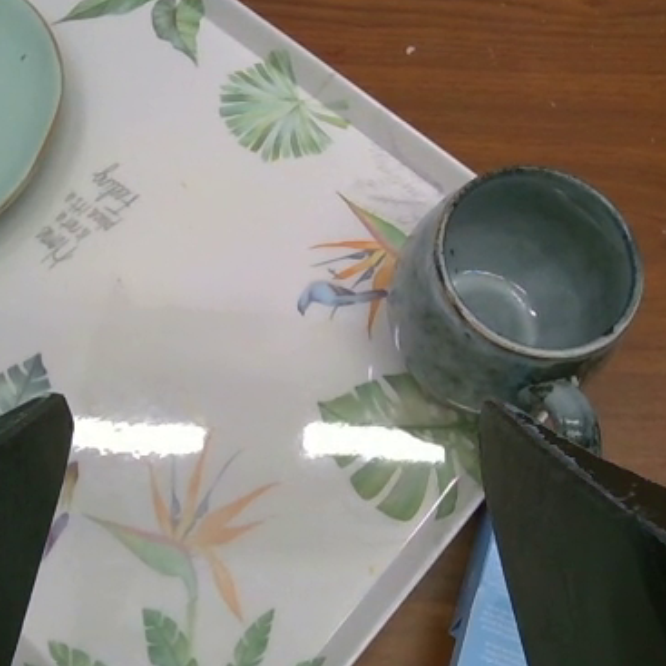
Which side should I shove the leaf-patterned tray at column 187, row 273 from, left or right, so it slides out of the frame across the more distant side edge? left
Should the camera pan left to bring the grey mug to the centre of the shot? no
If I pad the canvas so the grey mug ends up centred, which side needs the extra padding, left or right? right
